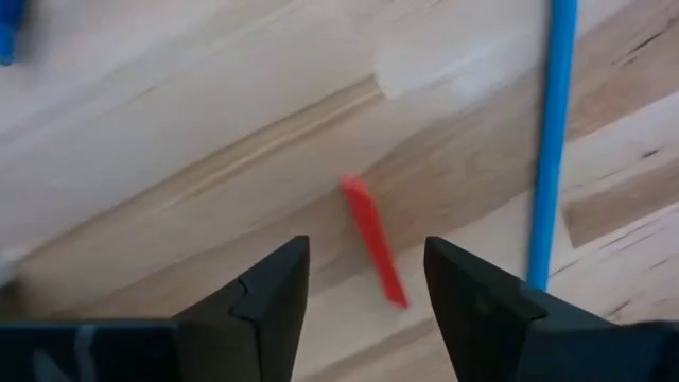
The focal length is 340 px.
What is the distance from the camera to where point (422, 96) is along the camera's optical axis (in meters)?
0.118

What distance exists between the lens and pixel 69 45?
104 mm

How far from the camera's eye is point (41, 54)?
10.4cm

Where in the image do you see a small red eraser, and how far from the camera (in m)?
[373,240], 0.127 m

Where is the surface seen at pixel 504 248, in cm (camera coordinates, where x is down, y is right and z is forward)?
(2.1, 6.3, 13.4)

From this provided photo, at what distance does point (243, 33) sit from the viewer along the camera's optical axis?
4.26 inches

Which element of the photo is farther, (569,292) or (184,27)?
(569,292)

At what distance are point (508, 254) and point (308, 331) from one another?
0.276ft

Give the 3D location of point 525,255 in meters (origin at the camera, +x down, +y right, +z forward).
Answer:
(0.024, 0.073, 0.135)

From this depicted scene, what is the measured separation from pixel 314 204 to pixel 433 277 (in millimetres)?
48

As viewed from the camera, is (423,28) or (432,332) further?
(432,332)

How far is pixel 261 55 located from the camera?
0.361ft

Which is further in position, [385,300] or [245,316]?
[385,300]

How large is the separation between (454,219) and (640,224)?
0.078 meters

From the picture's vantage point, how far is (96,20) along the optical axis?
10.3 cm

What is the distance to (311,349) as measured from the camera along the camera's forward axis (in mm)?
135

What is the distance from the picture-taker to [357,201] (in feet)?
0.405
